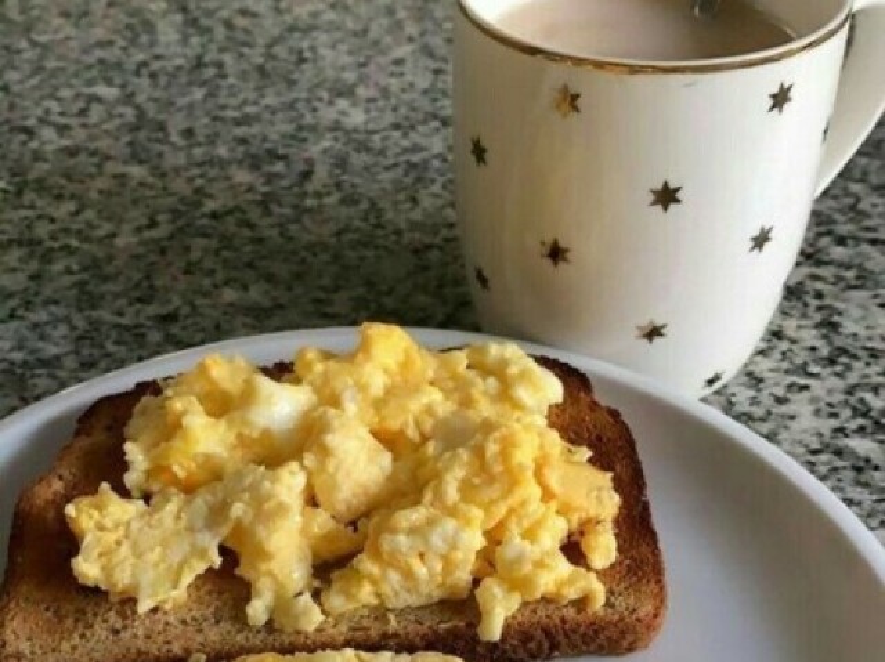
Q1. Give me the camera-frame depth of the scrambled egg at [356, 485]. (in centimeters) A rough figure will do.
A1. Approximately 39 centimeters.

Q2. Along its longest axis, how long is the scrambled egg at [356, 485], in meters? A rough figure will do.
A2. Approximately 0.10 meters.

